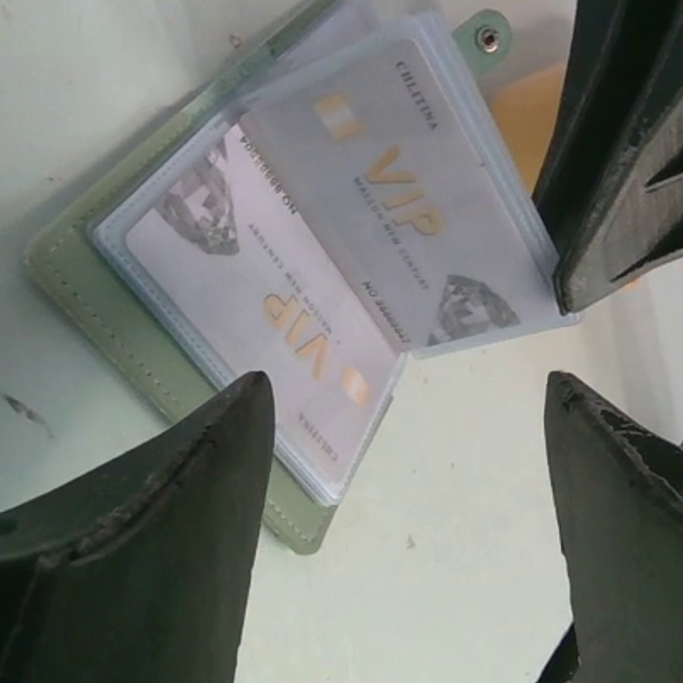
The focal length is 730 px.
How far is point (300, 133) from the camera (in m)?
0.183
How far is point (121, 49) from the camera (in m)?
0.172
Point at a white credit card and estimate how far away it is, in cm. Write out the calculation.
Location: (355, 126)
Endpoints: (326, 65), (509, 334)
Size in the image = √((509 - 326)² + (334 - 65)²) = 325 px
Actual size ≈ 8.6 cm
Depth = focal length × actual size / size in the image = 730 × 8.6 / 325 = 19.3 cm
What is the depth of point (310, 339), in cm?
19.4
